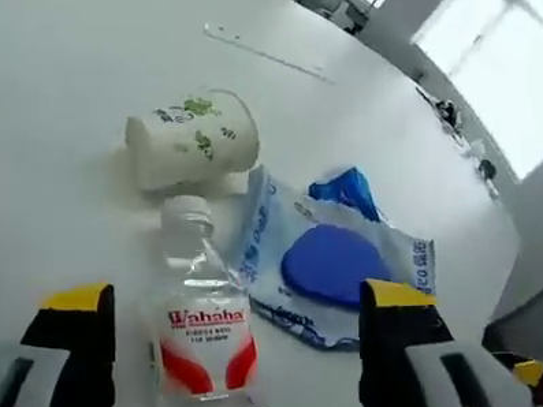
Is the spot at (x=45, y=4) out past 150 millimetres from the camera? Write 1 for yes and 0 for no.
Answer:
1
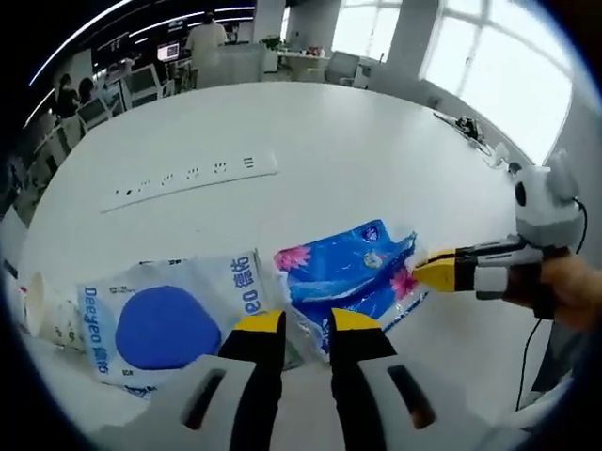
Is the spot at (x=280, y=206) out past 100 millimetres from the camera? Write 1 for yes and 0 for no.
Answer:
1
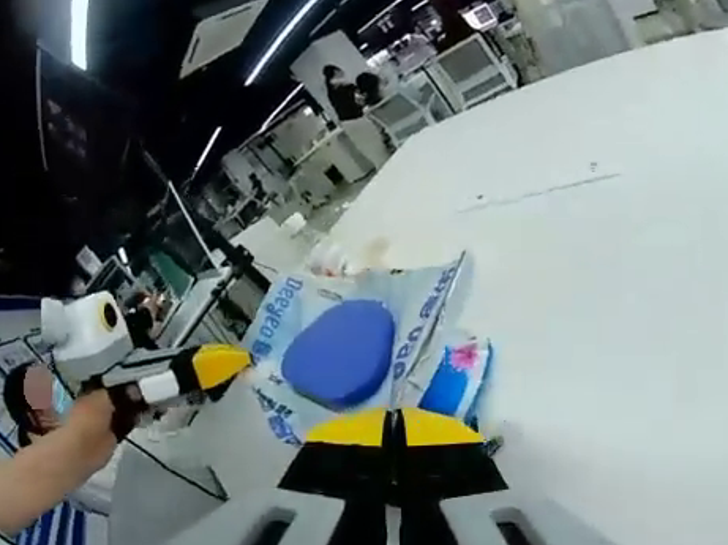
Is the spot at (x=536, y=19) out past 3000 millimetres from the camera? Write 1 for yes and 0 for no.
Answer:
0
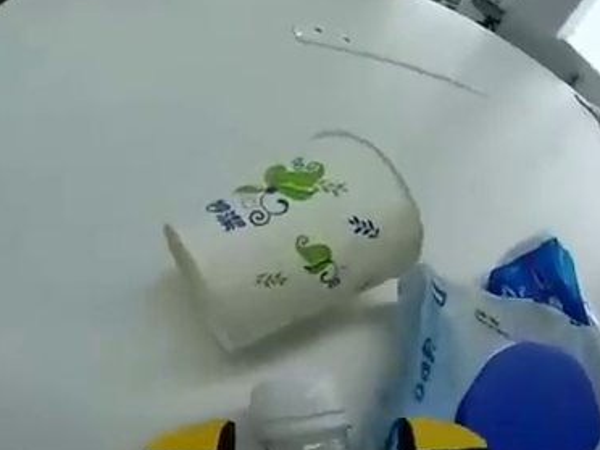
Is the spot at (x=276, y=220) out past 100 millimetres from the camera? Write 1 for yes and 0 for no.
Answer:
1
